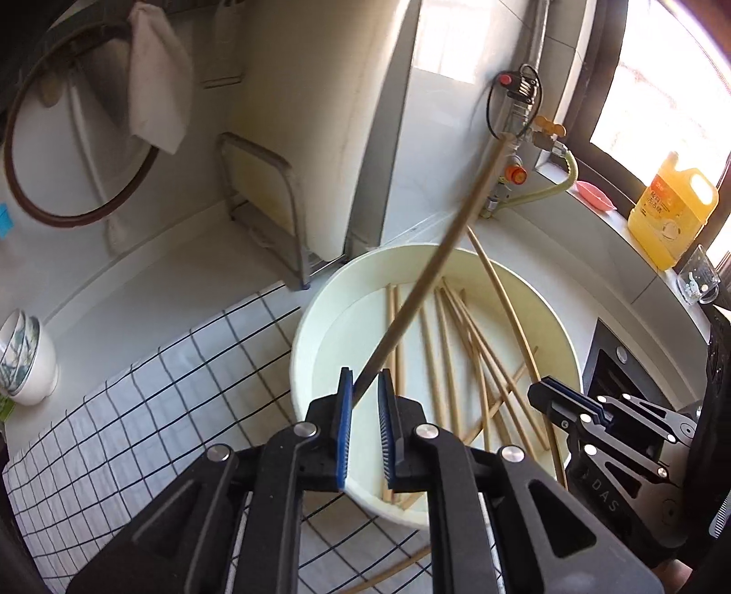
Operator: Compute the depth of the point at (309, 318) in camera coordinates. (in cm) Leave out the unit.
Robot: 22.3
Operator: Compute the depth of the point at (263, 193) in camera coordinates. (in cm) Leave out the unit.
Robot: 28.7
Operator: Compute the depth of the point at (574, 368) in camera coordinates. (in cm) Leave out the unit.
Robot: 21.6
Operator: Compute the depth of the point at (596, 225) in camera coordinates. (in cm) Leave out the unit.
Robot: 33.9
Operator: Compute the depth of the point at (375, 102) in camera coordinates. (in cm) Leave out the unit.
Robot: 16.7
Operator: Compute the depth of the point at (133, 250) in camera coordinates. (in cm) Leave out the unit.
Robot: 29.7
